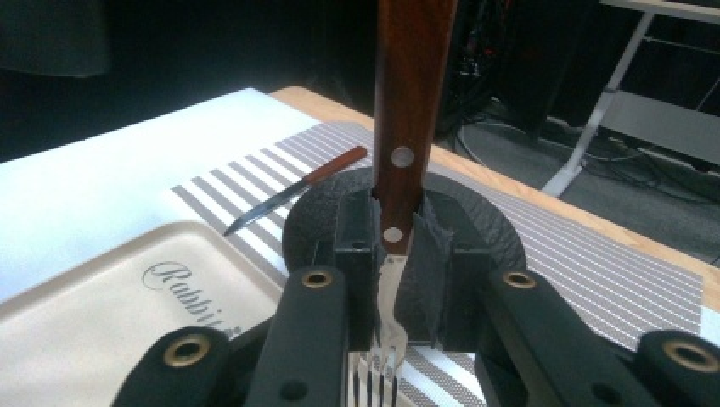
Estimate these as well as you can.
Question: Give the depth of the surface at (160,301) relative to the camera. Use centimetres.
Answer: 27.8 centimetres

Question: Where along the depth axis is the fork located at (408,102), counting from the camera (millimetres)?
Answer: 71 millimetres

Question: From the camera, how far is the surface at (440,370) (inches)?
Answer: 10.0 inches

